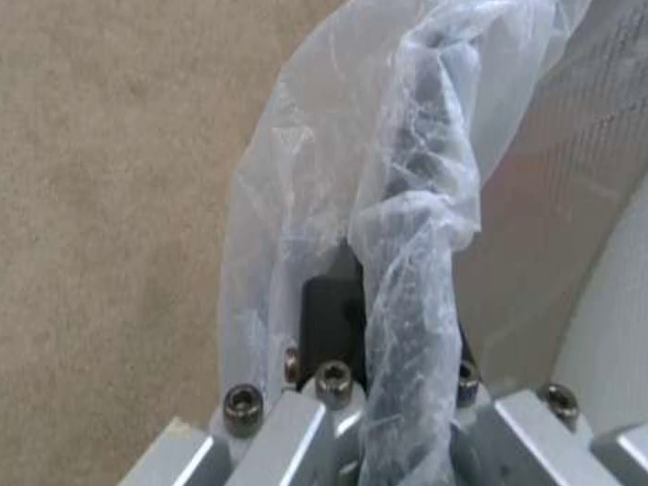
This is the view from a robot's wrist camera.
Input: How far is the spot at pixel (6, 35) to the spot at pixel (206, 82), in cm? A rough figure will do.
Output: Straight line: 25 centimeters.
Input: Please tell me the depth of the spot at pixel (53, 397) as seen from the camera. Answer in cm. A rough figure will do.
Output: 38 centimeters or so.
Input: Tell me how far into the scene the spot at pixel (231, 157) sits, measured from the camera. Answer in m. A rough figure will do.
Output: Maybe 0.52 meters.
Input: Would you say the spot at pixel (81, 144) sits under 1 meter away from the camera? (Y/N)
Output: Y
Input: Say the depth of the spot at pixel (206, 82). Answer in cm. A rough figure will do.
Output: 57 centimeters.
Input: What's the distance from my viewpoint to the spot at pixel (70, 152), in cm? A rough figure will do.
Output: I'd estimate 50 centimeters.
